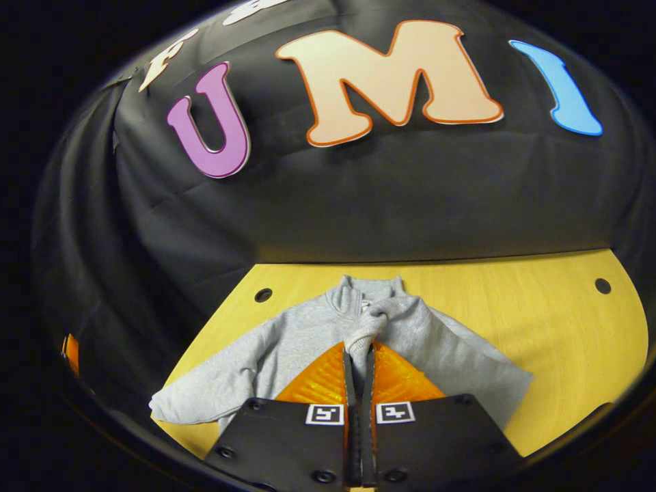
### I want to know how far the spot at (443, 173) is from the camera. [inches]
13.1

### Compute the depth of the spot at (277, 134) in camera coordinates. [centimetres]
37.9

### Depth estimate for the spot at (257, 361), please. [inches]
13.5

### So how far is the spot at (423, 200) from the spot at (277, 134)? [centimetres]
32.5

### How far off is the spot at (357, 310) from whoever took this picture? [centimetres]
40.7

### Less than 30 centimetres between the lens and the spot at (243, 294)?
Nope.

